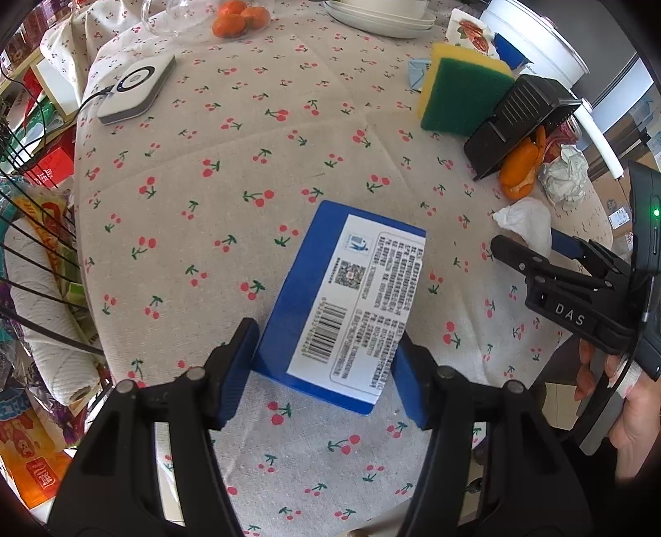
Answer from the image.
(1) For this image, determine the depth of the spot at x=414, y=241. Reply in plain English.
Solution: It's about 0.12 meters away.
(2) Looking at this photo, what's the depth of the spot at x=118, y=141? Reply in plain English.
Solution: 0.14 meters from the camera.
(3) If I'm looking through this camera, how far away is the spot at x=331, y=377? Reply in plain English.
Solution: Roughly 0.09 meters from the viewpoint.
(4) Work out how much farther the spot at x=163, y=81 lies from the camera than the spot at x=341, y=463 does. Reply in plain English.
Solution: Depth difference is 0.05 meters.
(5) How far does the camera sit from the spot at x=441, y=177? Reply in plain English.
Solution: It's roughly 0.18 meters from the lens.
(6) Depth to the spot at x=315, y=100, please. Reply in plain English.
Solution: Around 0.18 meters.
